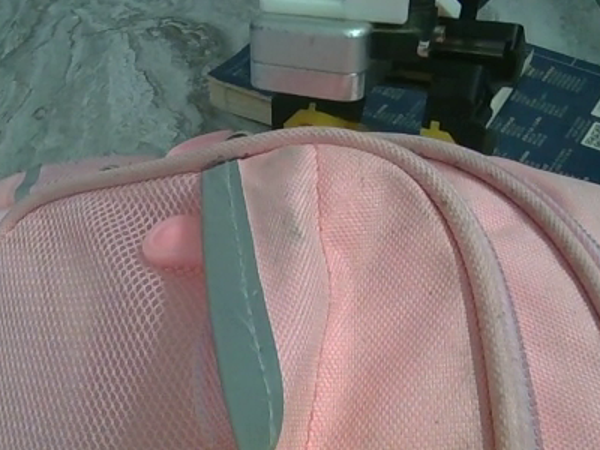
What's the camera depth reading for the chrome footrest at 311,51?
I don't see the chrome footrest anywhere in the frame.
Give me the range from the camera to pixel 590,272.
Its depth is about 14.1 centimetres.
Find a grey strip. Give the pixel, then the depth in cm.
242,305, 10.8 centimetres
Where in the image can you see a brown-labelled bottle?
I can't see the brown-labelled bottle here.
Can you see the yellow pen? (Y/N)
N
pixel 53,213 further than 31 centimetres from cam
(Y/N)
N
